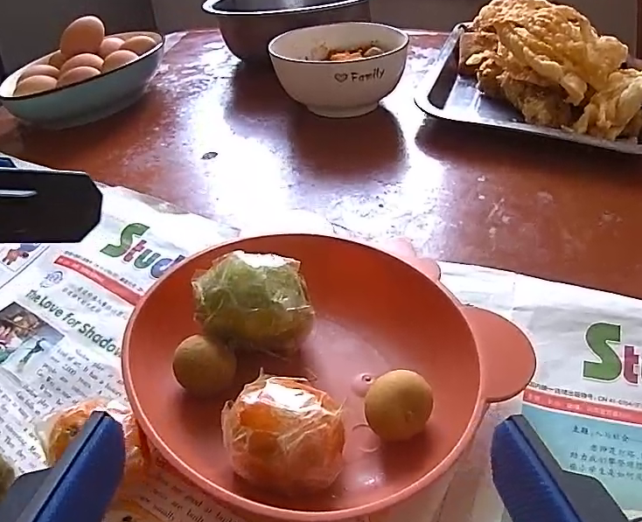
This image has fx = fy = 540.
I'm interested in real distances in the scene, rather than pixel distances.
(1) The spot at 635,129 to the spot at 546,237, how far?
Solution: 16.3 cm
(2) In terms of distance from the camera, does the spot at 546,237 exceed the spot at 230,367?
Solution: Yes
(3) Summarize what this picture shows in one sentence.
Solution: A gripper reaches over an orange bowl holding two round yellowish items and two plastic-wrapped items, with a bowl of eggs, a white bowl, a dark metal bowl and a tray of fried-looking food farther back on the table.
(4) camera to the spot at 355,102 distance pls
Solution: 41.1 cm
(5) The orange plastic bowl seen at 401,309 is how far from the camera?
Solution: 24.0 cm
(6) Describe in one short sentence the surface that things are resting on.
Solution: Things rest on a shiny reddish-brown table partly covered with newspaper.
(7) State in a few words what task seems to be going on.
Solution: Picking or placing small food items
